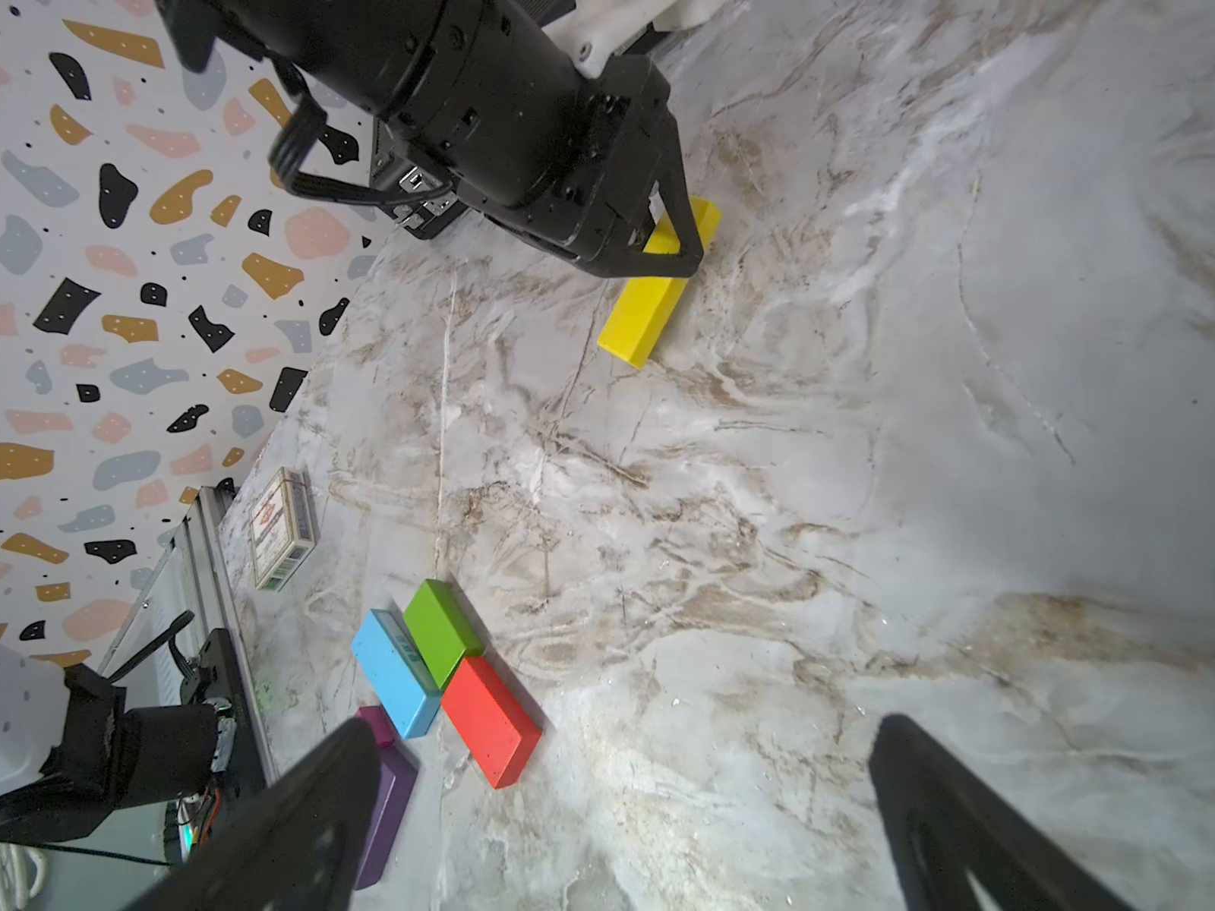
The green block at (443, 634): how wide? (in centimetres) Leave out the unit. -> 4
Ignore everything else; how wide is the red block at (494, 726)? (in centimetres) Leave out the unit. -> 4
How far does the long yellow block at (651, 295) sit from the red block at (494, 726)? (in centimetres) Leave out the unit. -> 23
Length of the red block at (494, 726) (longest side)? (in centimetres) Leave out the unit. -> 6
